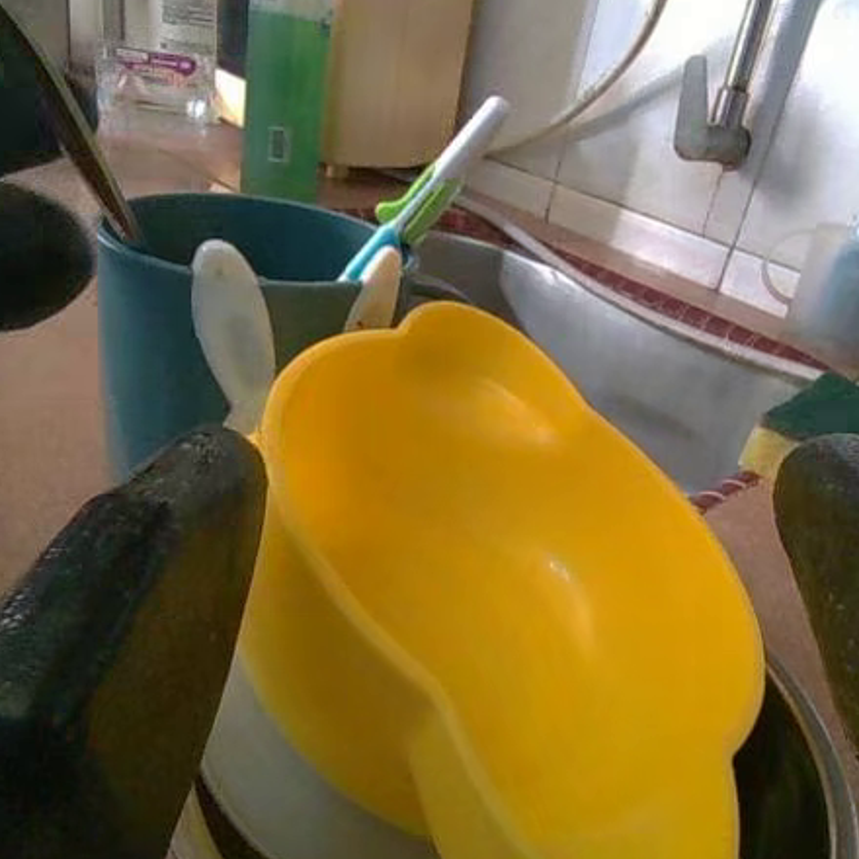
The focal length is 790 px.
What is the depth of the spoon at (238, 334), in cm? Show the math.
Actual size ≈ 1.7 cm
Edges: (201, 344), (271, 327)
Size in the image = √((271 − 201)² + (344 − 327)²) = 72 px
Distance from the camera = focal length × actual size ÷ size in the image = 790 × 1.7 ÷ 72 = 18.7 cm
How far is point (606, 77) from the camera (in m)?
0.648
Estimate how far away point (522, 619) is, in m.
0.180
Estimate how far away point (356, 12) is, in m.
0.642
